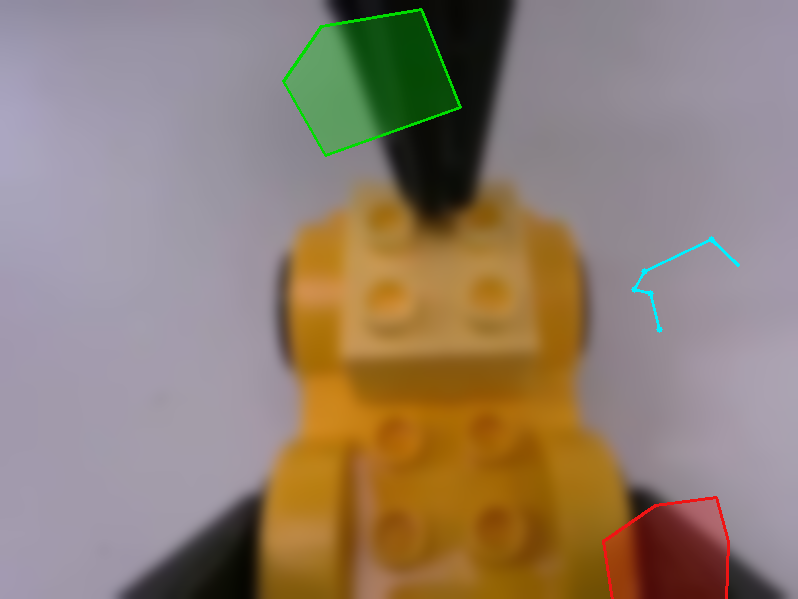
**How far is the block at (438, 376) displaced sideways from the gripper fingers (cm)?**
left: 0.2 centimetres

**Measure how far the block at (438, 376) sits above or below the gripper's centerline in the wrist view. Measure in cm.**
up: 2.4 centimetres

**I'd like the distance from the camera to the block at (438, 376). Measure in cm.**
roughly 9.3 centimetres

